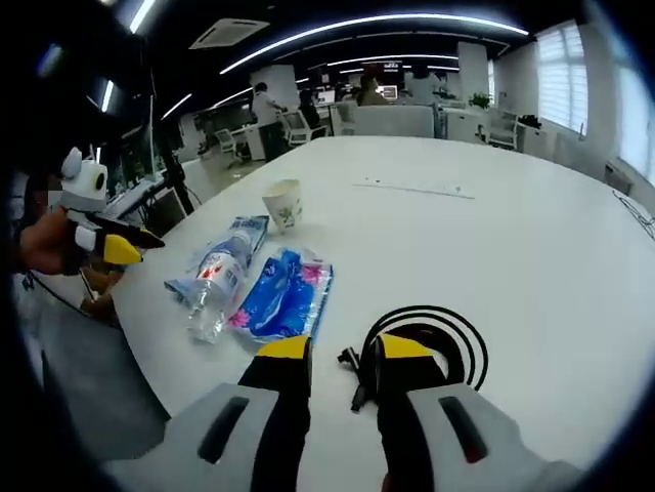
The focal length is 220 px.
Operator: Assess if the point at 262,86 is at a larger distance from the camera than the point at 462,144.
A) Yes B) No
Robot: A
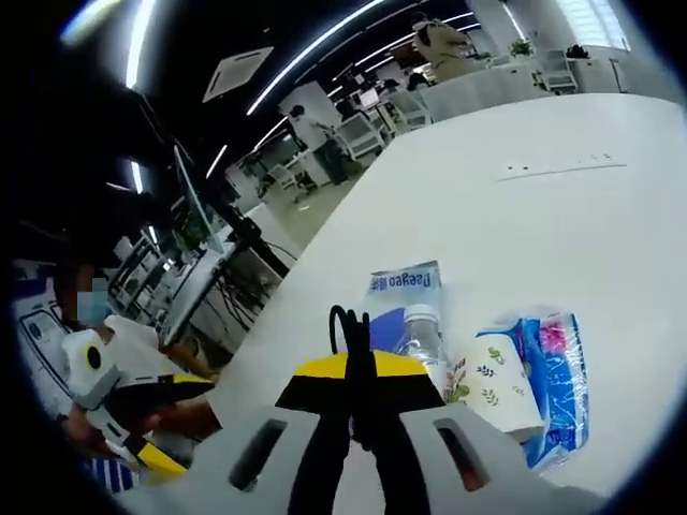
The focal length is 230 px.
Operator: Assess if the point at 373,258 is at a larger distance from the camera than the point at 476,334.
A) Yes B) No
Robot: A
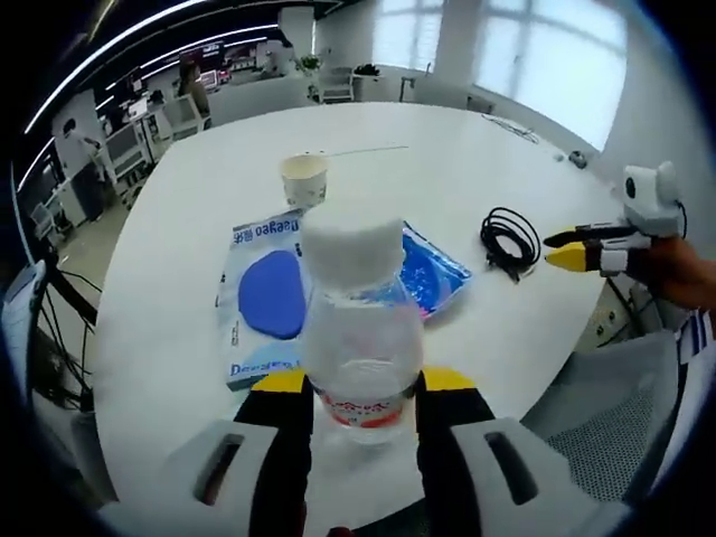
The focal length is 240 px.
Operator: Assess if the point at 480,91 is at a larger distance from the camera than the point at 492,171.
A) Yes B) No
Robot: A
